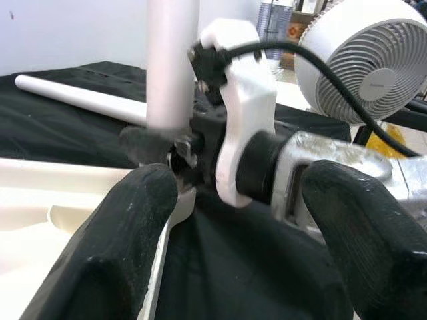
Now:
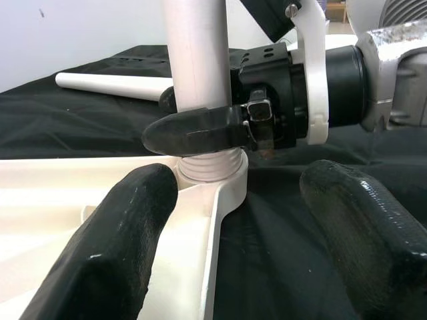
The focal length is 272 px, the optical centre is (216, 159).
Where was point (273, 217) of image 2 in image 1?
[213, 233]
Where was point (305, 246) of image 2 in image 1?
[235, 258]
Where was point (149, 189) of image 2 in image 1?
on the gripper
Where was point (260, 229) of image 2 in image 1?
[201, 242]
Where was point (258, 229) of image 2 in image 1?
[200, 242]
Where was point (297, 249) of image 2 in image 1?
[228, 259]
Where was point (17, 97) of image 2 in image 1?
out of view
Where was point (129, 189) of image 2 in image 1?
on the gripper
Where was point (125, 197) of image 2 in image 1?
on the gripper
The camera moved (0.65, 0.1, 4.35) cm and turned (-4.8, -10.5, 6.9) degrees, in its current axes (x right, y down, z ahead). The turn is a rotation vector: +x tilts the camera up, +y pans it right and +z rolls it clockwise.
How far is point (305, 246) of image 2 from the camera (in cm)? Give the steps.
Match in image 1: (235, 258)
Lens distortion: small
Without the rotation = (235, 258) rotated by (4.8, 10.5, -6.9) degrees = (296, 230)
Parallax in y = 230 - 246 = -16 px
Pixels from centre = 230 - 159 = 71 px
Depth = (focal length * move down - pixels from centre * move ahead) / parallax = (272 * 0.1 - 71 * 4.35) / (-16) = (27.2 - 308.85) / (-16) = -281.65 / (-16) = 17.6 cm
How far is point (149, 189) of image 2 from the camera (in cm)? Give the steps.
Match in image 1: it moves with the camera, so can't triangulate
Depth by eye ~ 7.7 cm
